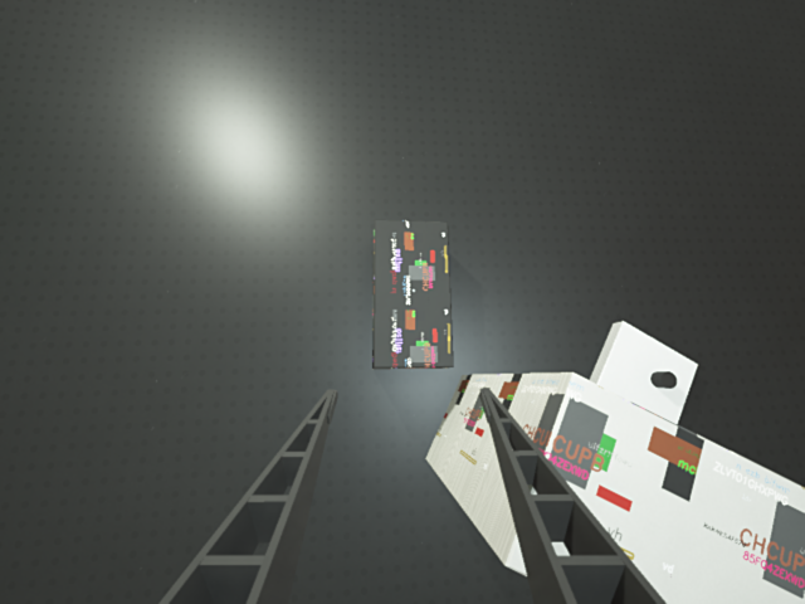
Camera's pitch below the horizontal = 77 deg
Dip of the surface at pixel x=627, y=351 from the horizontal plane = 0 deg
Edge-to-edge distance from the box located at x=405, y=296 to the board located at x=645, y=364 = 5 inches
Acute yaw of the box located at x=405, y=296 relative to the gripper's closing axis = 90 deg
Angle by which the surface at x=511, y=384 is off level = 90 deg
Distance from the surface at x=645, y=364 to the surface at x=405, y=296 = 8 inches
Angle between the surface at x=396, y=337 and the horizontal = 0 deg
